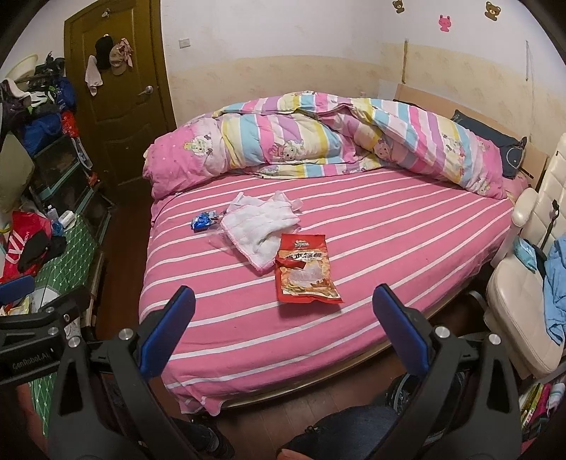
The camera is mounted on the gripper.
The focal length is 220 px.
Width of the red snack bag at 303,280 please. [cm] 12.0 centimeters, roughly.
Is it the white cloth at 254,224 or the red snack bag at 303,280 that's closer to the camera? The red snack bag is nearer the lens.
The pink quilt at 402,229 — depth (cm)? 58.8 centimeters or so.
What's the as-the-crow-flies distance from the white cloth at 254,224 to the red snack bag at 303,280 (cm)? It comes to 18.2 centimeters.
